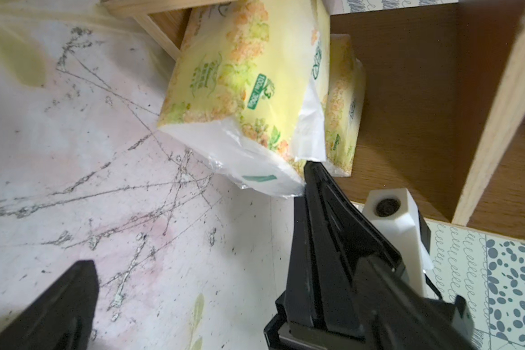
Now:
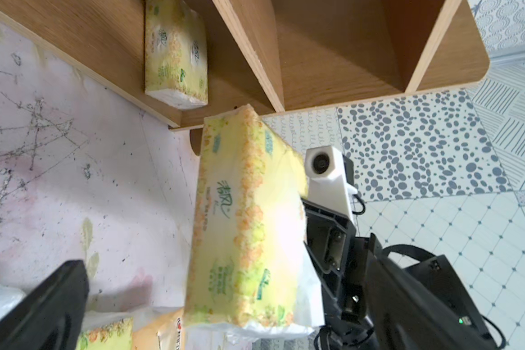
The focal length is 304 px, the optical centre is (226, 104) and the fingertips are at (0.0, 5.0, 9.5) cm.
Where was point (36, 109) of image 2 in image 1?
[183, 162]
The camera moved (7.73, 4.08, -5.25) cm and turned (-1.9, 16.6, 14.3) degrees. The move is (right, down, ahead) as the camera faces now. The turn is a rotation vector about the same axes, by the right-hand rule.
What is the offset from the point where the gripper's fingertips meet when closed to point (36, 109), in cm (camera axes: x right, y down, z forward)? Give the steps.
Same point in image 1: (183, 162)
Lens distortion: small
Without the rotation = (183, 162) rotated by (1.9, -16.6, -14.3) degrees = (104, 177)
Parallax in x = 104 − 36 = 68 px
Pixels from centre = 104 − 226 = -122 px
Depth = (focal length × move right − pixels from centre × move ahead) ÷ parallax = (304 × 7.73 − (-122) × (-5.25)) ÷ 68 = (2349.92 − 640.5) ÷ 68 = 1709.42 ÷ 68 = 25.1 cm
Right of the camera = (x − centre x) × depth ÷ focal length = (36 − 226) × 25.1 ÷ 304 = -15.7 cm
Down from the camera = (y − centre y) × depth ÷ focal length = (109 − 104) × 25.1 ÷ 304 = 0.4 cm
From the fingertips = (right, down, depth) − fingertips = (-15.7, 0.4, 25.1) − (0.0, 5.0, 9.5) = (-15.7, -4.6, 15.6) cm
Between the fingers? no
